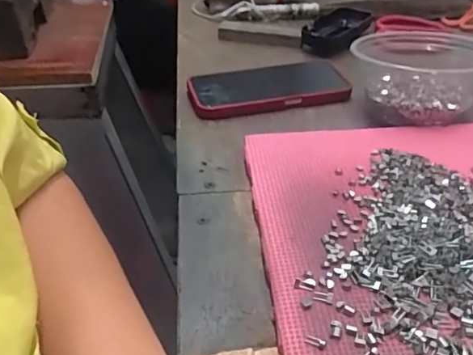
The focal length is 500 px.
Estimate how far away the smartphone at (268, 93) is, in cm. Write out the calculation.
Opposite edges: (189, 101), (347, 79)
Actual span across the view ~ 17.2 cm
Apparent span = sqrt((347 - 189)**2 + (101 - 79)**2) = 160 px
Distance = focal length * actual span / apparent span = 500 * 17.2 / 160 = 53.8 cm
